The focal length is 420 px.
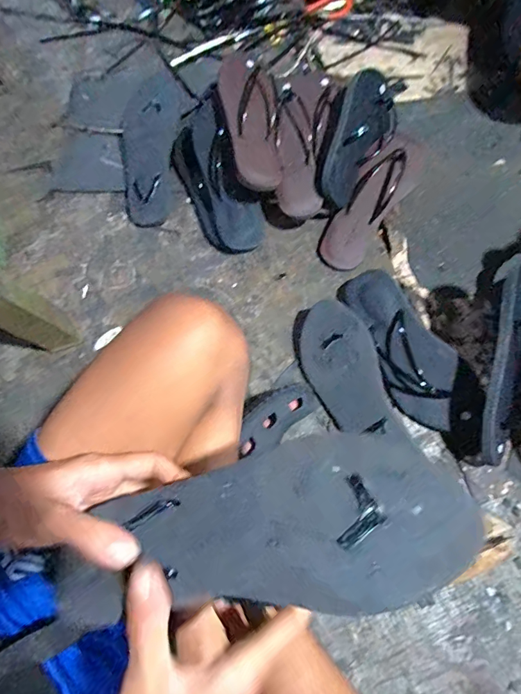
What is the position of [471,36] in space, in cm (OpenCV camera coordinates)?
(41.0, -60.5, 81.9)

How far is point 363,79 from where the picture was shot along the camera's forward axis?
657 mm

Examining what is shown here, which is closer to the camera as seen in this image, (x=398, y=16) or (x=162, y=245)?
(x=162, y=245)

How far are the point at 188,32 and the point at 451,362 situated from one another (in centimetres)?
82.5

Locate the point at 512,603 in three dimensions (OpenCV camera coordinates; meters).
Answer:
(0.305, 0.311, 0.509)

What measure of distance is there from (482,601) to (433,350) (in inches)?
12.29

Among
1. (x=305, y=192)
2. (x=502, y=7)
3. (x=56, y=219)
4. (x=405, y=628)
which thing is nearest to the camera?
(x=405, y=628)

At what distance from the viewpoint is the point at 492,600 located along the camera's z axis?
0.510 m

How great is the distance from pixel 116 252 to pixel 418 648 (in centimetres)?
68.3

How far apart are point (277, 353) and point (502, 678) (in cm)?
46.7

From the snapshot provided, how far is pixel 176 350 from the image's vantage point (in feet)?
1.175

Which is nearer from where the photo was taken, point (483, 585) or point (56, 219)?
point (483, 585)

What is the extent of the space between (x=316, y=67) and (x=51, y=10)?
0.576 m

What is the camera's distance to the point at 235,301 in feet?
2.119

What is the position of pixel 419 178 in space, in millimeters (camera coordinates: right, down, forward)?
(259, -275, 688)

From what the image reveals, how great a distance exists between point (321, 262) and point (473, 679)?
56.6 centimetres

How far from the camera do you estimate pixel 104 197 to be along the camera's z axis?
0.715 m

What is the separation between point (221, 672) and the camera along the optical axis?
0.809ft

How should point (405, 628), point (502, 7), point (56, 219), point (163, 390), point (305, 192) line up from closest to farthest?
point (163, 390) → point (405, 628) → point (305, 192) → point (56, 219) → point (502, 7)

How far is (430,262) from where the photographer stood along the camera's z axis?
2.162ft

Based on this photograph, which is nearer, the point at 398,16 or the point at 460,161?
the point at 460,161

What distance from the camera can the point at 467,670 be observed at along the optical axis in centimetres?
48.5

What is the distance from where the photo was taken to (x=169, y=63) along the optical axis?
820 millimetres
